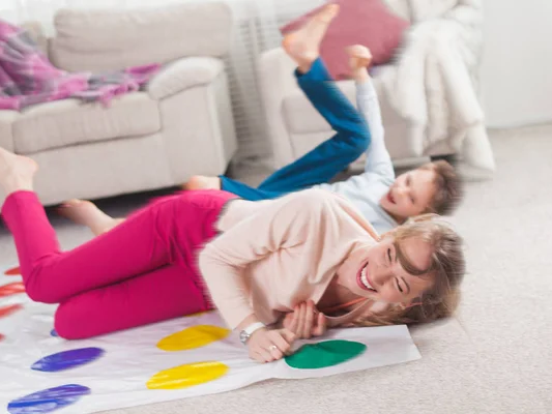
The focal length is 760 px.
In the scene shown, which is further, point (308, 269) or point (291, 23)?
point (291, 23)

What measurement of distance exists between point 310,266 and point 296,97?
169 cm

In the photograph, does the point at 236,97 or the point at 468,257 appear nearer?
the point at 468,257

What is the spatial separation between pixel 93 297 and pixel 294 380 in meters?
0.63

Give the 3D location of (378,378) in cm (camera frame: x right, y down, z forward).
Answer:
(22, 36, 161)

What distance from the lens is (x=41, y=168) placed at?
3.18m

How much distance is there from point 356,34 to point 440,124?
25.0 inches

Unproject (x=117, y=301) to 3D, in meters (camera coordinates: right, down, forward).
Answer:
(-0.41, 0.25, 1.97)

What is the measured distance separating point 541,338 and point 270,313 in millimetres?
623

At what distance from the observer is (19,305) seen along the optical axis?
2293mm

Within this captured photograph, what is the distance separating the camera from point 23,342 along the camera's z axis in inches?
79.6

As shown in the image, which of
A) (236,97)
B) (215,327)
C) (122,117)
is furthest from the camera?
(236,97)

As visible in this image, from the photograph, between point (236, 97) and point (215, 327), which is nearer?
point (215, 327)

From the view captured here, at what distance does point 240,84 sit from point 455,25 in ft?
4.18

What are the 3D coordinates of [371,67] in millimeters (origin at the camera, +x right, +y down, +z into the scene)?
(434, -634, 3466)

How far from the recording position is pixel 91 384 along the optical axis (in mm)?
1714

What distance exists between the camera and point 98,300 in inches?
77.7

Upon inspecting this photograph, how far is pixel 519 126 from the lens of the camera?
13.9ft

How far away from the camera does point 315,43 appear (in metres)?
2.19

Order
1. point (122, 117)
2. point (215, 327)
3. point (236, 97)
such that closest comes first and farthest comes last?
1. point (215, 327)
2. point (122, 117)
3. point (236, 97)

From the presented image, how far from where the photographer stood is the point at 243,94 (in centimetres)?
422

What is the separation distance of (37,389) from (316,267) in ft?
2.25

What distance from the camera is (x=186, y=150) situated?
327 centimetres
